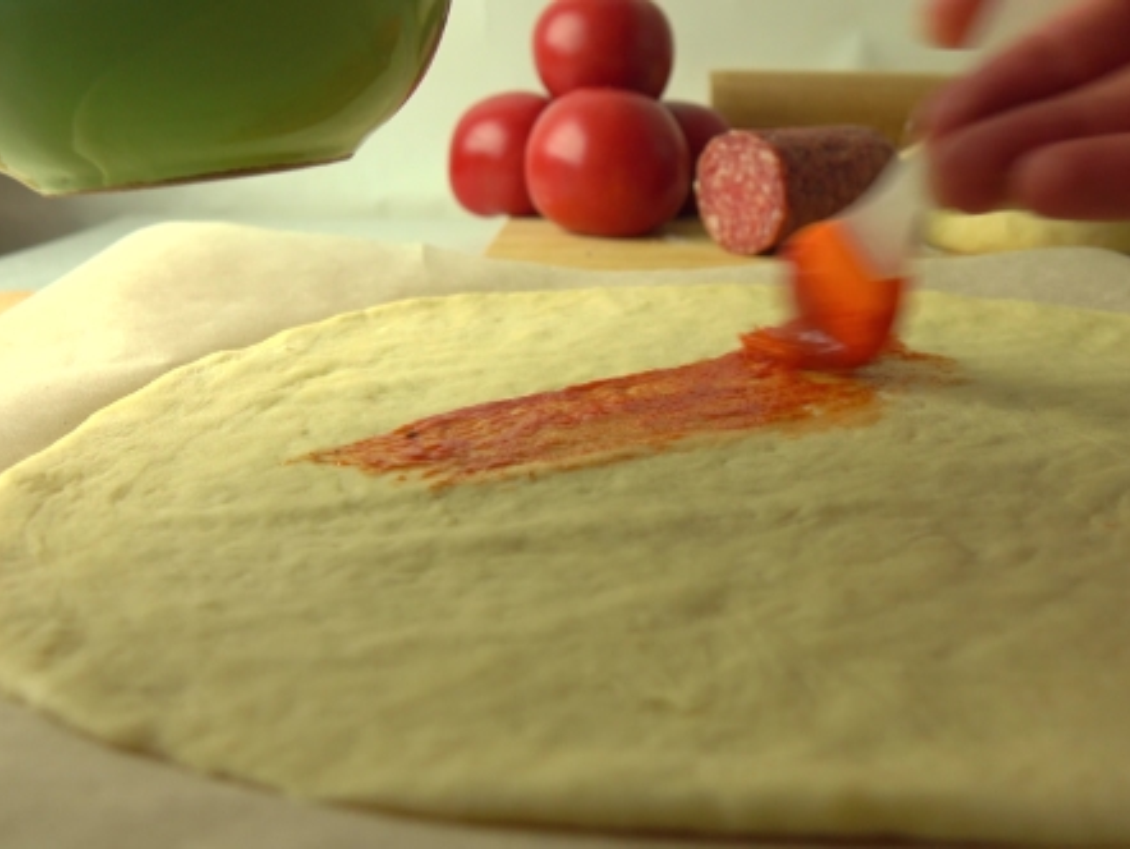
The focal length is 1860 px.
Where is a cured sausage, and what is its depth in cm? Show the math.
Position in the image: (783, 180)
Endpoints: (699, 208), (893, 147)
Span in pixels = √((893 - 699)² + (208 - 147)²) = 203 px
True span ≈ 8.8 cm
Distance = focal length × true span / span in pixels = 1860 × 8.8 / 203 = 80.6 cm
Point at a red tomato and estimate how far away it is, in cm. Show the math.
Position in the image: (607, 162)
Endpoints: (527, 152), (691, 175)
Span in pixels = √((691 - 527)² + (175 - 152)²) = 166 px
True span ≈ 7.5 cm
Distance = focal length × true span / span in pixels = 1860 × 7.5 / 166 = 84.0 cm
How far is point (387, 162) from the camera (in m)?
0.970
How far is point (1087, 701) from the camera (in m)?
0.452
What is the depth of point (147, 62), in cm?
45.9
